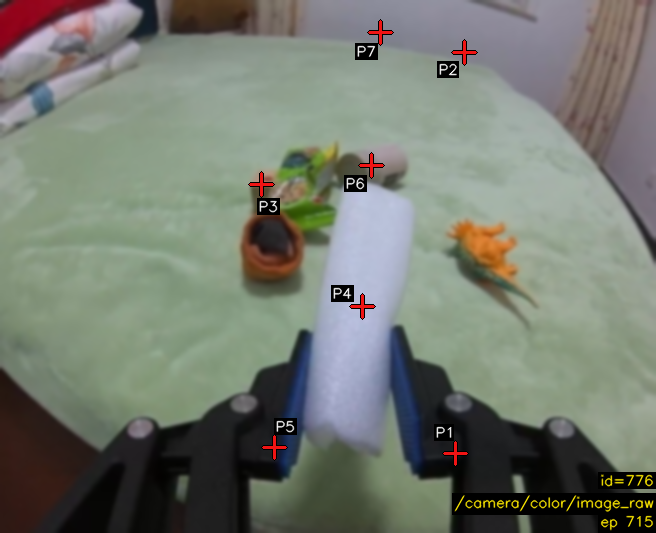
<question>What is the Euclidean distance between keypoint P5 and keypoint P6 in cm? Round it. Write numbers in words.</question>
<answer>thirty-two centimetres</answer>
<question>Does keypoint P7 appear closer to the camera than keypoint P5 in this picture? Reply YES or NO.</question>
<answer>NO</answer>
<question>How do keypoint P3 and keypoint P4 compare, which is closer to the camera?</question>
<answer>keypoint P4</answer>
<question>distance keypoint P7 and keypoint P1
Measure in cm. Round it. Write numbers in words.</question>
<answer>two hundred forty-one centimetres</answer>
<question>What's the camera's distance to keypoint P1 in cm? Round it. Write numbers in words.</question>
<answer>six centimetres</answer>
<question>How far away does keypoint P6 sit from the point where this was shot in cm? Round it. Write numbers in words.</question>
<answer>thirty-five centimetres</answer>
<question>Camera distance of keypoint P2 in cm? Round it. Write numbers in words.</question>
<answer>one hundred seventy-nine centimetres</answer>
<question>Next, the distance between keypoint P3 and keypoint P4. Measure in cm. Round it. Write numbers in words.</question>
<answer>twenty-four centimetres</answer>
